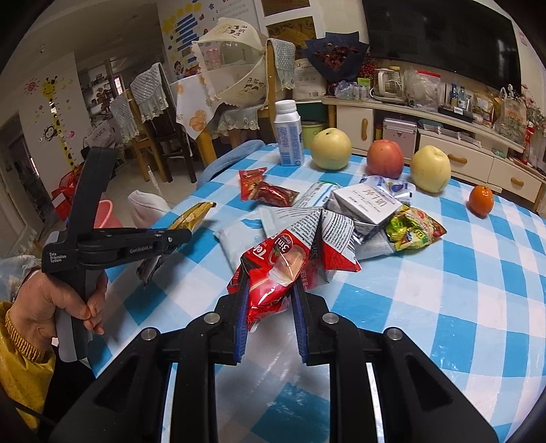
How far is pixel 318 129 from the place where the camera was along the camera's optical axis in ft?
4.59

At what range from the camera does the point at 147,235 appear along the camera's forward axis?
162 millimetres

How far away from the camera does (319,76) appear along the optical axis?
1193mm

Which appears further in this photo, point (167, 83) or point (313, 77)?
point (313, 77)

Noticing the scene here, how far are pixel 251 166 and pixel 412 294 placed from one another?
0.39m

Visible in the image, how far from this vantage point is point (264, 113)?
1.29 m

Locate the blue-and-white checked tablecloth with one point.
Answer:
(460, 290)

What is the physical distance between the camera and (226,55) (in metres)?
1.25

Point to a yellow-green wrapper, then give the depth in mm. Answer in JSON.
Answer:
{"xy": [413, 228], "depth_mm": 203}

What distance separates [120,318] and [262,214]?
0.758ft

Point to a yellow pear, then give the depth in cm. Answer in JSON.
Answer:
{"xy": [332, 148], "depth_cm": 35.0}

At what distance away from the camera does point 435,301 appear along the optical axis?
0.525 ft

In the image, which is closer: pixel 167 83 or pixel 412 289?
pixel 412 289

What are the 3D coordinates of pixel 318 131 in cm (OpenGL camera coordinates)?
(32.2, 69.4, -140.9)

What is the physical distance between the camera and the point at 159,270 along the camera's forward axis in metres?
0.25

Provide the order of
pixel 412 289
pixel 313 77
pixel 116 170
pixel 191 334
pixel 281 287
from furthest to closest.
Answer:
pixel 116 170, pixel 313 77, pixel 412 289, pixel 281 287, pixel 191 334

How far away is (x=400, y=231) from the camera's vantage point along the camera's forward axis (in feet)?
0.70

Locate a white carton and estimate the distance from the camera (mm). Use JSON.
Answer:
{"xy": [368, 204], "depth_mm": 190}

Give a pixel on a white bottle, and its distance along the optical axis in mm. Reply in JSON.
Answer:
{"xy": [288, 136], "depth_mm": 381}

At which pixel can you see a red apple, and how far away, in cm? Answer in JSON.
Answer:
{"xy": [385, 158], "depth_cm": 30.9}

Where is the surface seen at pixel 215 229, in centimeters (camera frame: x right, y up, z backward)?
(-8.7, -0.5, -30.2)

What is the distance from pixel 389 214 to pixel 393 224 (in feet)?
0.14

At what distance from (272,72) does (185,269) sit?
1314 mm
